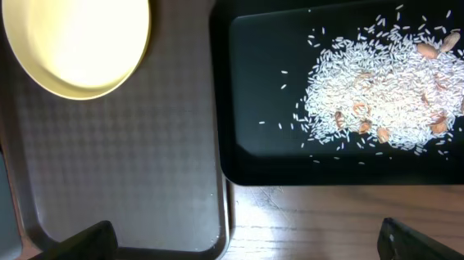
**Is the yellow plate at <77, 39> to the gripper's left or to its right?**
left

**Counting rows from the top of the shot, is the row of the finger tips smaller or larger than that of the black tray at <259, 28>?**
larger

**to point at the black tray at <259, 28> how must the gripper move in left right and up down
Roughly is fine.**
right by 1 in, up by 3 in

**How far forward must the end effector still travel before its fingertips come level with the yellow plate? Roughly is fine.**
10 in

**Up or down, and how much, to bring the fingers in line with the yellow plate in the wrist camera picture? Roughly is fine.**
up by 2 in

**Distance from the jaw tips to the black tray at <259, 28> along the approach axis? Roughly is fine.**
9 in

